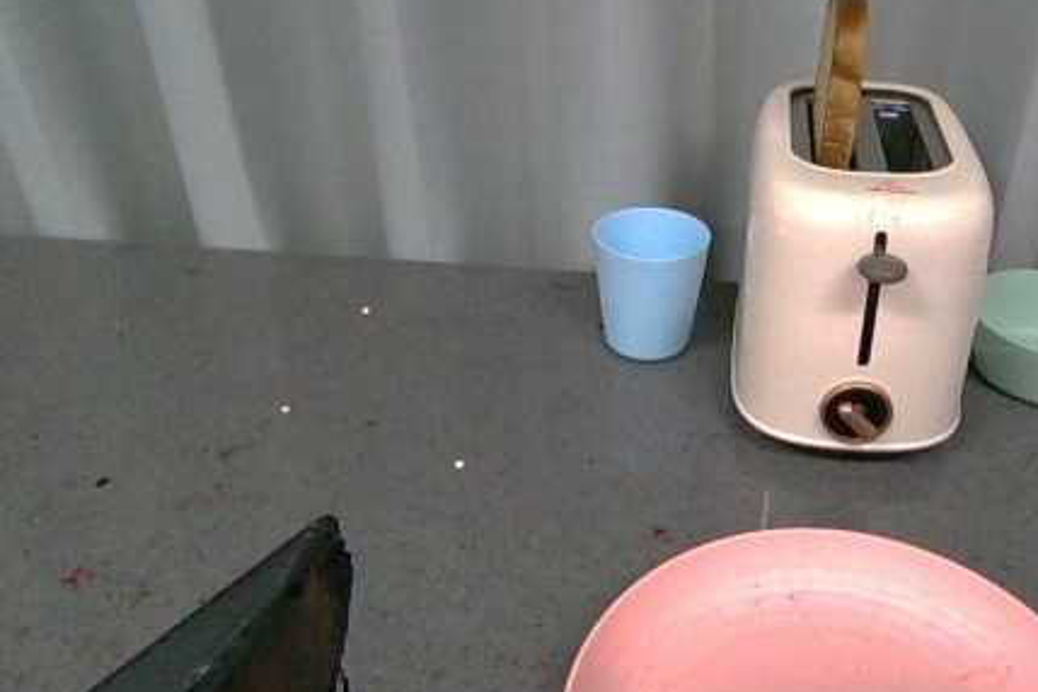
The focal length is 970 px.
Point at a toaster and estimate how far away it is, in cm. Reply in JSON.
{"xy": [865, 257], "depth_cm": 48.1}
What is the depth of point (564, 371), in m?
0.638
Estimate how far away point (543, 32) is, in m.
0.674
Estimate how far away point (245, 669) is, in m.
0.076
